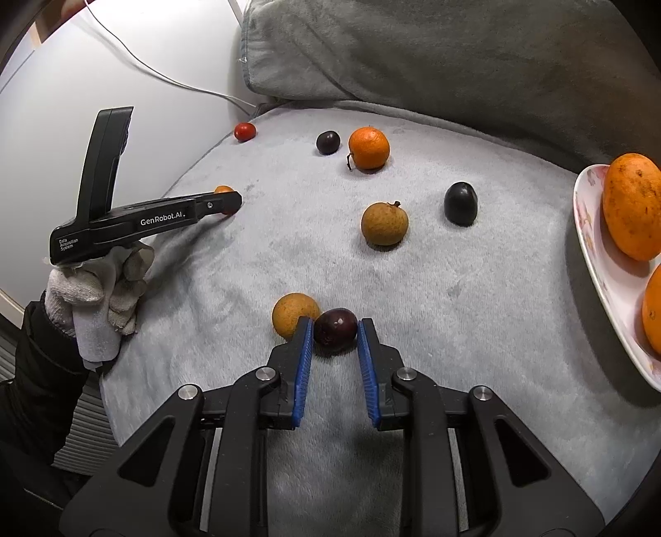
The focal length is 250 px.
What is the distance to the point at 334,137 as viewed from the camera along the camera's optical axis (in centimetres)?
22.9

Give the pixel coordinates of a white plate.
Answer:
(595,264)

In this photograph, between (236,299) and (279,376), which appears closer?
(279,376)

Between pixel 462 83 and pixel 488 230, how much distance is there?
0.486ft

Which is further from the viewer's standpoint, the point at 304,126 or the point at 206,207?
the point at 304,126

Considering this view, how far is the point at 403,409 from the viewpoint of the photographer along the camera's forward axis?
6.5cm

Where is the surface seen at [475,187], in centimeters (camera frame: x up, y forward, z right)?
(5.4, 16.2, 10.6)

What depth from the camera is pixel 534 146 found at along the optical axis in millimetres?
164

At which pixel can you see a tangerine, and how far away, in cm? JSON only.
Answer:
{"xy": [369, 148], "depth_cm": 18.7}

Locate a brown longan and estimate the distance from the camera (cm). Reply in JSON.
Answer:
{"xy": [294, 315], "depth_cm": 12.6}

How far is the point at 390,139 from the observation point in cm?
22.4

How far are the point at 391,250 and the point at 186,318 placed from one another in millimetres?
156

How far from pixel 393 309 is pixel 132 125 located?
0.412 metres

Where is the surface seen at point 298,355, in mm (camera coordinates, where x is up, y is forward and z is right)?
(-35, 89, -12)

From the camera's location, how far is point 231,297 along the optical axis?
0.168 m

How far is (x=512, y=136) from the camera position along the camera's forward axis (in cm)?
17.7

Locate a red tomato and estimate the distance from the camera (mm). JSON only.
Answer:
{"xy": [245, 131], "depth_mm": 321}

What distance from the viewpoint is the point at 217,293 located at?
17.4 centimetres

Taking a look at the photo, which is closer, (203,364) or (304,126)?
(203,364)

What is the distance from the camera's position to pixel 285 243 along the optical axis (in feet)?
0.606

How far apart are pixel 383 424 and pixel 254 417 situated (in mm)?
38

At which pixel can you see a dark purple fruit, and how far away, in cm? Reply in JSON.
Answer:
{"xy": [336, 325], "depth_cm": 11.7}
